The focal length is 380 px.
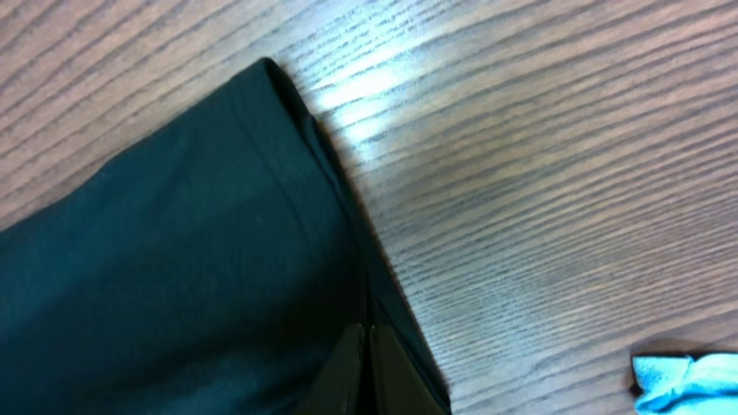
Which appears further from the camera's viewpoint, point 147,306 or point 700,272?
point 147,306

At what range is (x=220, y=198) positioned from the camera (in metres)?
0.181

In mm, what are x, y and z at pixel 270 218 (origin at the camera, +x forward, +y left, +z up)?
(181, 46, -6)

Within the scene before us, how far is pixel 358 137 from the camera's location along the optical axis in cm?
16.8

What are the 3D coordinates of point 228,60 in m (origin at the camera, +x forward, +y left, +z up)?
(0.165, 0.061, 0.065)

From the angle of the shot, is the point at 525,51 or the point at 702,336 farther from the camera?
the point at 702,336

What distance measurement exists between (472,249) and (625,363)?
97 millimetres

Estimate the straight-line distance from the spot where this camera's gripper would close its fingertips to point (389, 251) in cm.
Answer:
8.7

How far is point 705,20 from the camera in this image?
14.3 cm

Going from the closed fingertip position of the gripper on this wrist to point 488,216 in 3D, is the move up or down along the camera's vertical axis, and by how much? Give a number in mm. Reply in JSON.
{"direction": "up", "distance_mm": 30}

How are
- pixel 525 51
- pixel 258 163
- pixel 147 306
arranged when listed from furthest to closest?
pixel 147 306 > pixel 258 163 > pixel 525 51

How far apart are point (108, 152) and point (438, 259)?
169 millimetres

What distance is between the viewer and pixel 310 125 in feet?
0.543

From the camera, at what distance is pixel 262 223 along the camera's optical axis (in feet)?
0.598

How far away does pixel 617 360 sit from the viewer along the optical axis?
182 millimetres

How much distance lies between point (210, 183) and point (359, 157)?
73 mm

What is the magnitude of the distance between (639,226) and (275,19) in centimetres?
18.4

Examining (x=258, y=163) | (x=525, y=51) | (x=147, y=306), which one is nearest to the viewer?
(x=525, y=51)

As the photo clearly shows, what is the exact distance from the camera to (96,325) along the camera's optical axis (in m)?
0.207

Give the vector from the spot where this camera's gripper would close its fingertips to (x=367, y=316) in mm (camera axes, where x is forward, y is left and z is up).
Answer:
(95, -1, -21)

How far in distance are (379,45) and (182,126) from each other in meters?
0.097

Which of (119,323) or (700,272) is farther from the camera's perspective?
(119,323)

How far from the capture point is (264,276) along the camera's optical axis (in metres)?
0.190

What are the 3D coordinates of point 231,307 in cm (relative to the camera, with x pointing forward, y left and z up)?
(19.6, 7.1, -5.3)

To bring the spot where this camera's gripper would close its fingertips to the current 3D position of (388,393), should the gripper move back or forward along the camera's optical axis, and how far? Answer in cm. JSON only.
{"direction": "back", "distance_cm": 3.5}

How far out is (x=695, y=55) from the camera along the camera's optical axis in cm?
14.6

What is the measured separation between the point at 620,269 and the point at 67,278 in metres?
0.280
